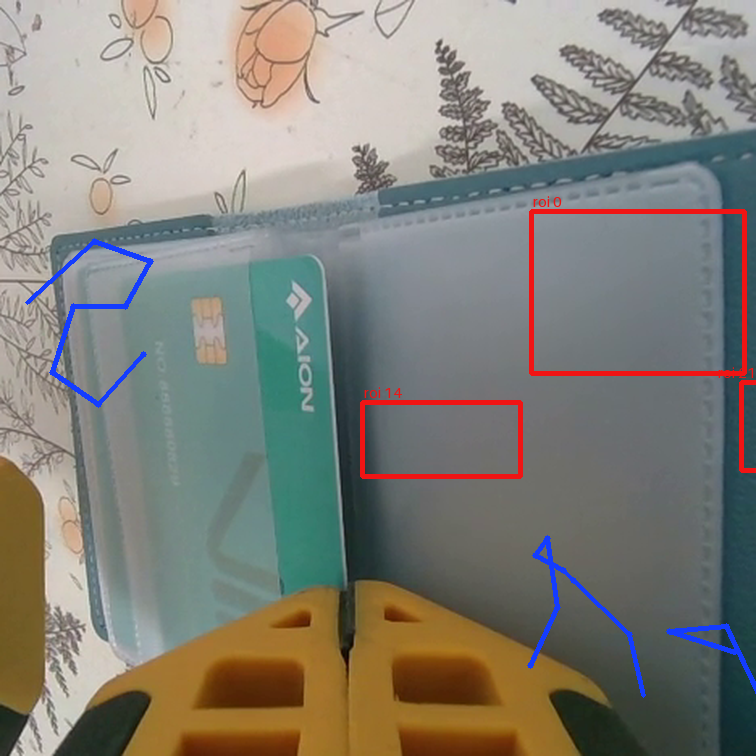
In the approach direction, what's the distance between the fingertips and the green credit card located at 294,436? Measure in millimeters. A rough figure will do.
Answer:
14 millimetres
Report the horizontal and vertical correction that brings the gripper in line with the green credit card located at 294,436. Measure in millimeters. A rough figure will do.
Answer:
Left by 8 millimetres / up by 23 millimetres
